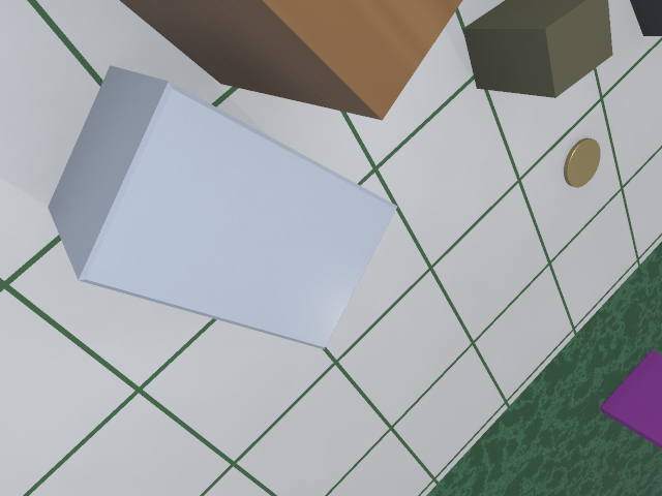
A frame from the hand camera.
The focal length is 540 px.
For this image, determine the depth of the coin at [581, 162]. Give it in cm. Leave out the unit.

22.3

For this image, determine the depth of the block at [211, 214]. Give it in cm. Leave out the unit.

9.5

For this image, determine the depth of the point at [108, 38]. Give it in cm. Leave out the unit.

11.8

For this image, determine the depth of the point at [92, 103]. Give it in cm. Leave out the unit.

12.1

For this image, determine the depth of the point at [415, 176]. Give it in cm. Leave out the unit.

18.1

For this image, determine the depth of the point at [317, 227]. Give it in cm. Leave out the unit.

10.8

Tell me whether the point at [592, 164] is closer to the camera than the point at [18, 21]. Yes or no?

No.

